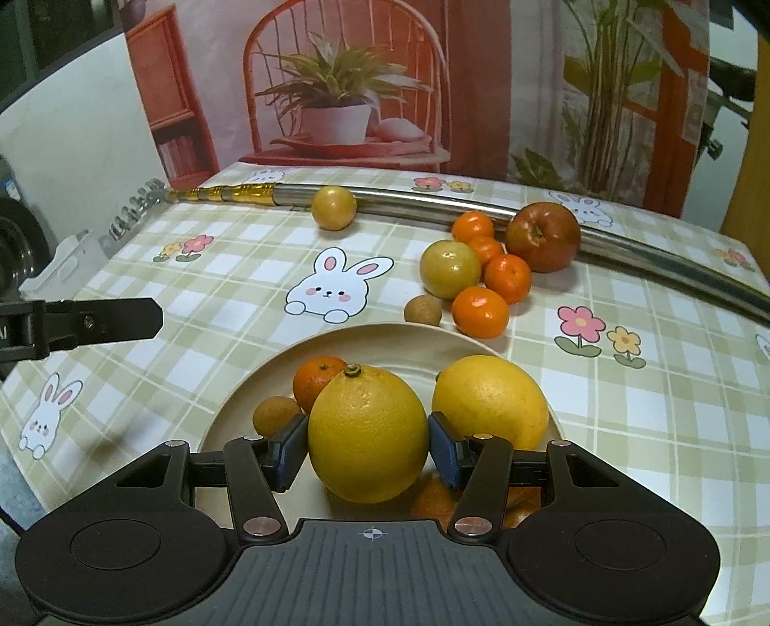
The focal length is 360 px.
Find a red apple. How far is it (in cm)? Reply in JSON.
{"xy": [544, 233], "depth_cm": 25.4}
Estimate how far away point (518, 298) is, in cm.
25.7
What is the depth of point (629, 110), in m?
0.412
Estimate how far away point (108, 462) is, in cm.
20.4
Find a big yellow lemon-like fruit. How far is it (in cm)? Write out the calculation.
Pixel: (367, 426)
Edges: (308, 433), (428, 433)
Size in pixels = 428 - 308 = 120 px
Real size ~ 4.4 cm
Depth = focal length * real size / size in pixels = 360 * 4.4 / 120 = 13.2 cm
